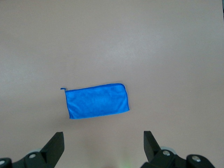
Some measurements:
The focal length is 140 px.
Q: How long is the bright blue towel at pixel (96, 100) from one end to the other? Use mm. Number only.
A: 302
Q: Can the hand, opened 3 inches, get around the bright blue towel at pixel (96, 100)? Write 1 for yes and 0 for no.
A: 0
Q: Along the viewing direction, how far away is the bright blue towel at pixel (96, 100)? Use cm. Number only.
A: 66.4
